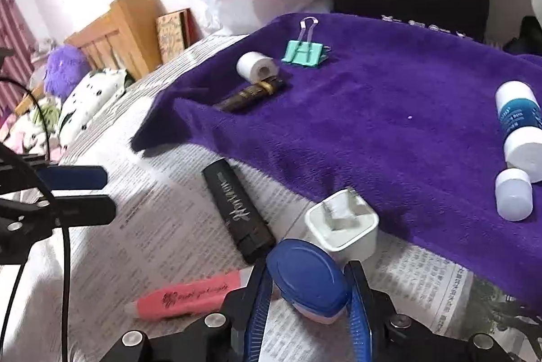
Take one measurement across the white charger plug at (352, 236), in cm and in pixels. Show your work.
Physical size ≈ 3.5 cm
Edges: (321, 202), (371, 256)
Apparent size = sqrt((371 - 321)^2 + (256 - 202)^2) = 74 px
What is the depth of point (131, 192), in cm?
19.5
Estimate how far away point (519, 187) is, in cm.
11.8
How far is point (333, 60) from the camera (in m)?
0.262
